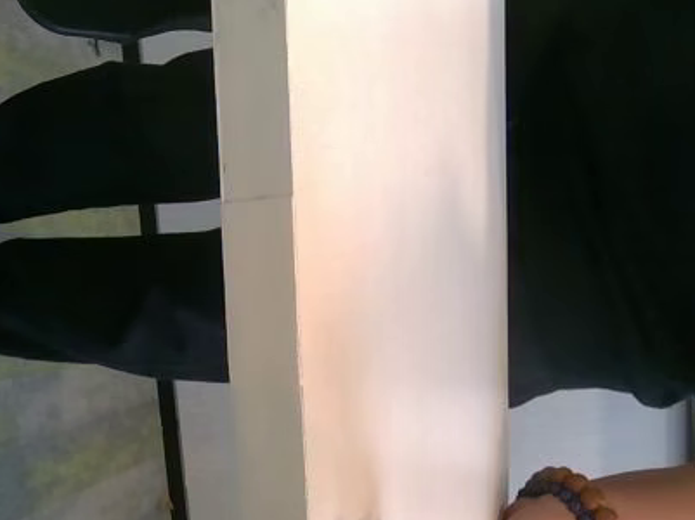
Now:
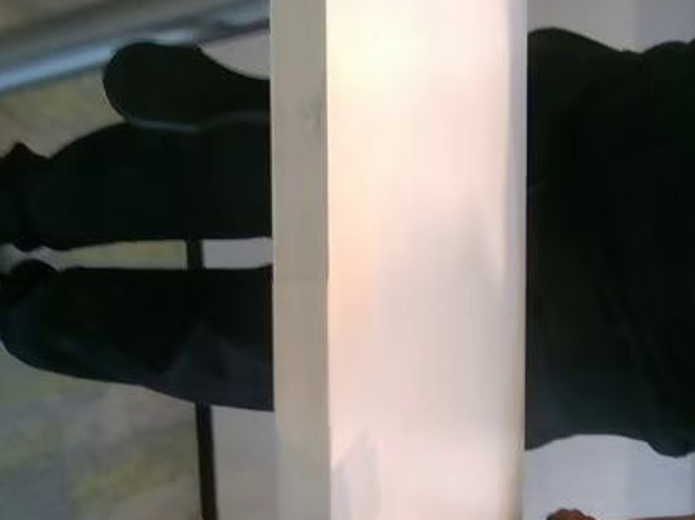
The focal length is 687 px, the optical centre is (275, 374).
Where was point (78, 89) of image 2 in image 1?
[13, 49]
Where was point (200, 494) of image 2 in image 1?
[167, 476]
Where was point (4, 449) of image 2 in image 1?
out of view
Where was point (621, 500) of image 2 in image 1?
[595, 461]
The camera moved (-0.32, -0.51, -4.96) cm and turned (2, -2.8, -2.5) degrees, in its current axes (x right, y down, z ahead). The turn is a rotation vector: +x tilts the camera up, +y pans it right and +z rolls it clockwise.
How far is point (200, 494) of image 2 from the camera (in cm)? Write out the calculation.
In image 1: (167, 476)
Lens distortion: small
Corrected for the turn = (167, 476) rotated by (-2, 2.8, 2.5) degrees = (196, 496)
Disparity in x = 196 − 200 = -4 px, too small to triangulate
Depth by eye ≈ 155.1 cm
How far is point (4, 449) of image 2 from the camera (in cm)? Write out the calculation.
In image 1: out of view, so can't triangulate
Depth by eye ≈ 105.4 cm
